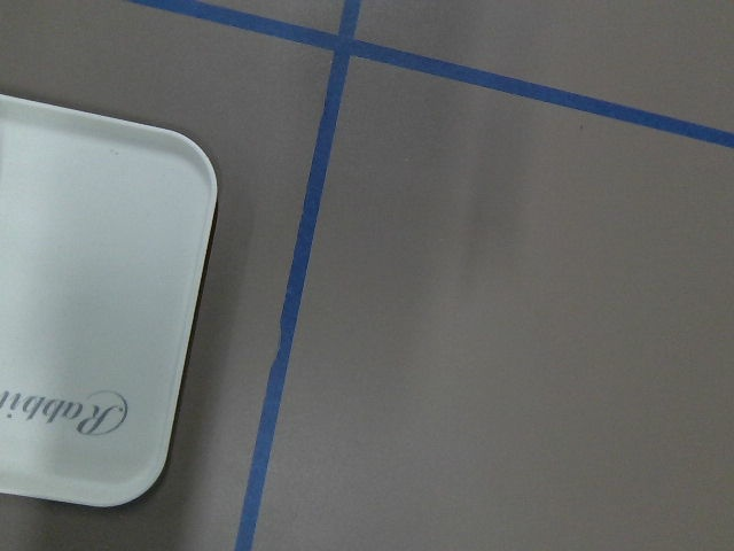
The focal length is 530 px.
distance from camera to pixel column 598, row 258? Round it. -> roughly 0.35 m
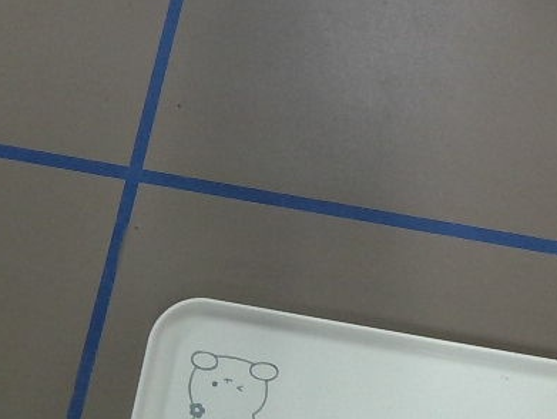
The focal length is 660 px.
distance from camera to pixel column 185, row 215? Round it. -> roughly 0.47 m
